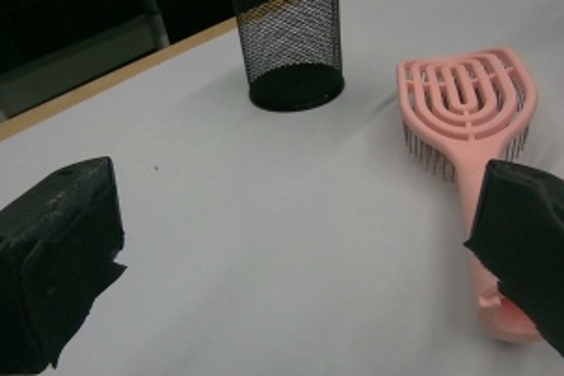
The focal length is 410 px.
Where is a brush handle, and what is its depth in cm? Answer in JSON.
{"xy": [503, 319], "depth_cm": 14.1}
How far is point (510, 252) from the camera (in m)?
0.08
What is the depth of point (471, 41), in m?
0.39
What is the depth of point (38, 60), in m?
1.56
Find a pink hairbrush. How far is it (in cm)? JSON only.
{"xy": [466, 94], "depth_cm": 23.9}
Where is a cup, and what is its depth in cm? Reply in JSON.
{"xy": [285, 0], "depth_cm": 27.6}
